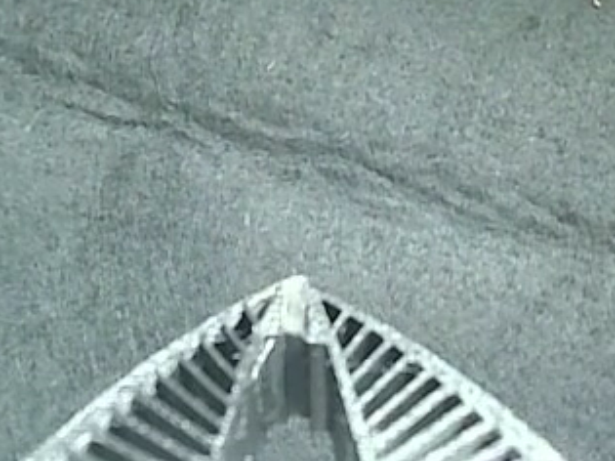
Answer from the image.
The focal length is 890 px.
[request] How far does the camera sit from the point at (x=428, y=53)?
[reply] The point at (x=428, y=53) sits about 21.9 centimetres away.
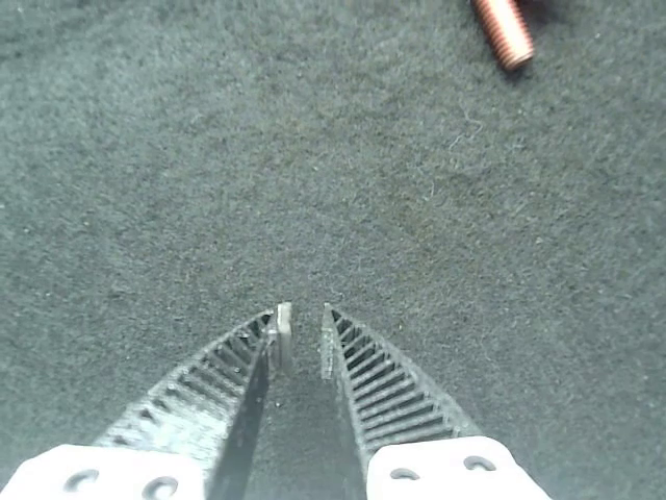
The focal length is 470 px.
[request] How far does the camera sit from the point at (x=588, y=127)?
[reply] The point at (x=588, y=127) sits about 14.7 centimetres away.
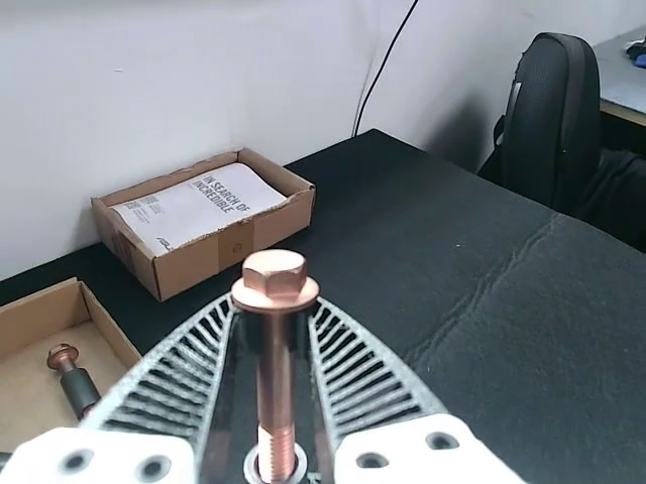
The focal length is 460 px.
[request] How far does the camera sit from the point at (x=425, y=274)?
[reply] The point at (x=425, y=274) sits about 49.6 centimetres away.
